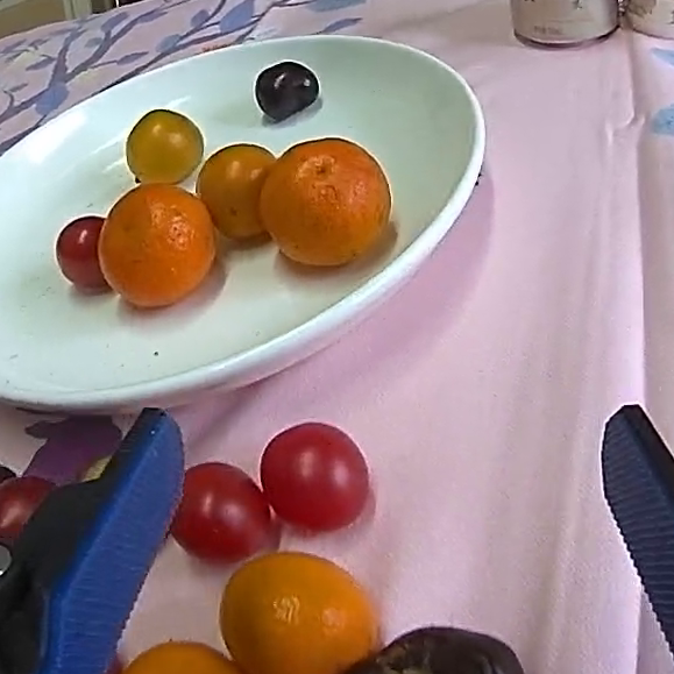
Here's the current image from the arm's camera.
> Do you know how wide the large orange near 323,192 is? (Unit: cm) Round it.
5 centimetres
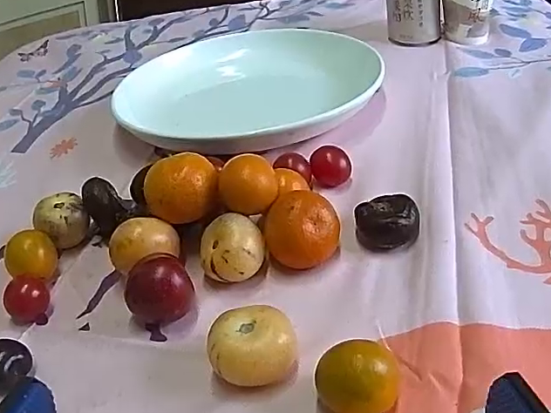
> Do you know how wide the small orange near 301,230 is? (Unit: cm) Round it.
4 centimetres
